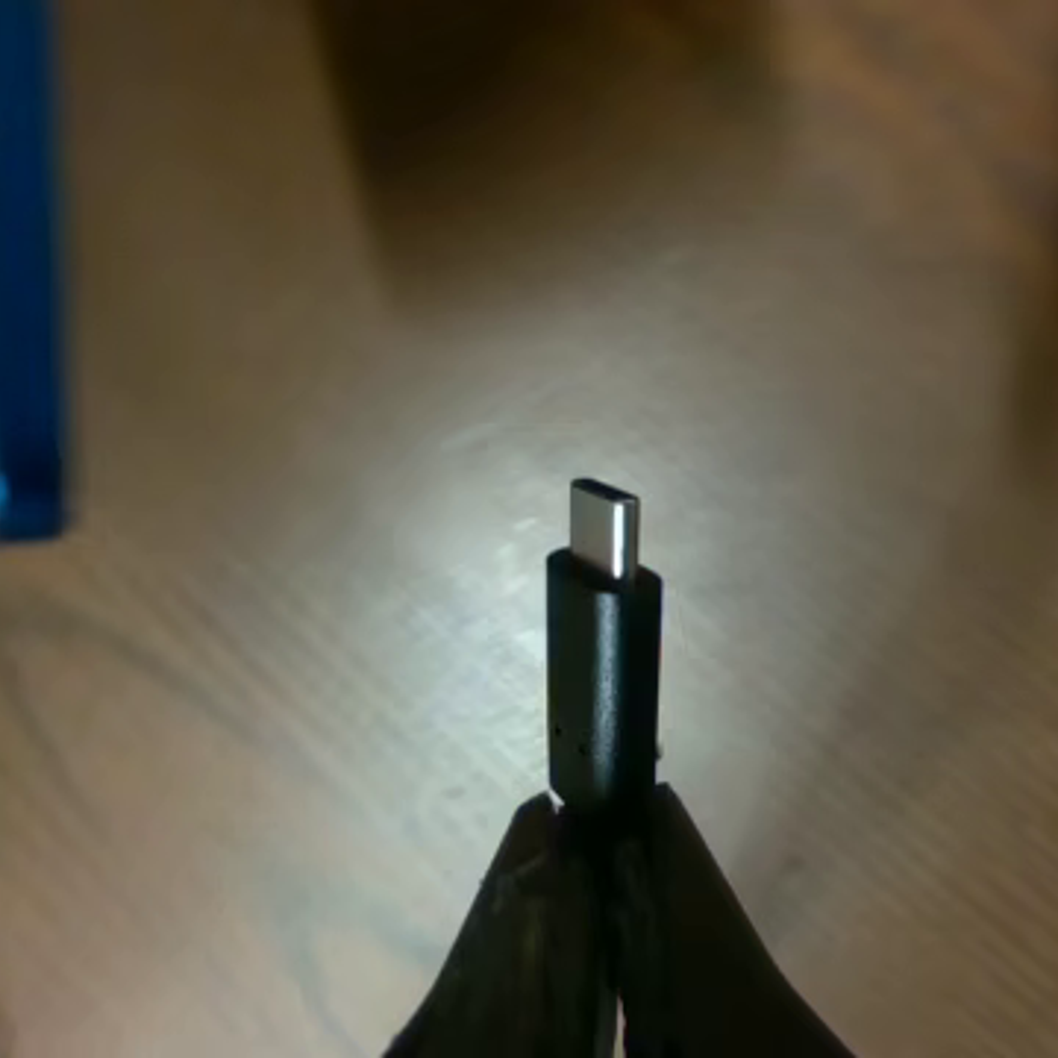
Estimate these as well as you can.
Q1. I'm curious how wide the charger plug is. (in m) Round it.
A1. 0.01 meters.

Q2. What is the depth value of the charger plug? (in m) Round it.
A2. 0.08 meters.

